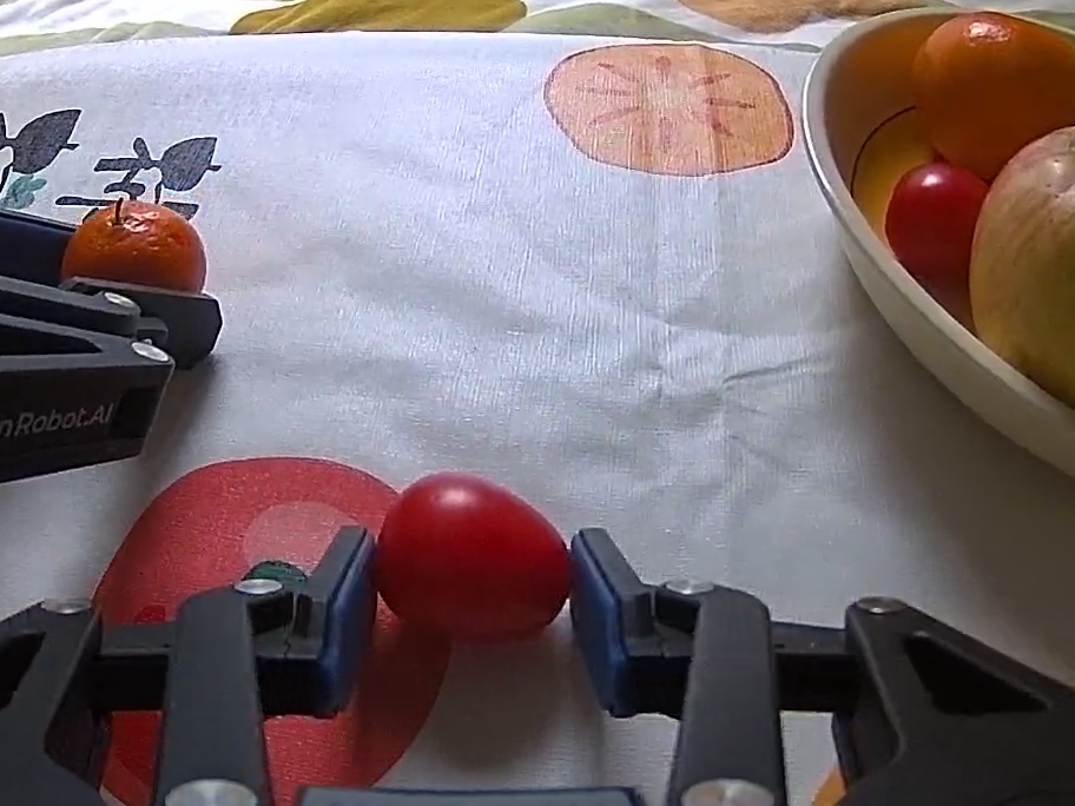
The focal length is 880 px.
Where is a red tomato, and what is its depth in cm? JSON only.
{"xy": [474, 556], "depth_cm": 13.1}
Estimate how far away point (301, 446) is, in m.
0.194
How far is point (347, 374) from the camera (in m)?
0.208
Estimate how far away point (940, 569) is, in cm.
16.2
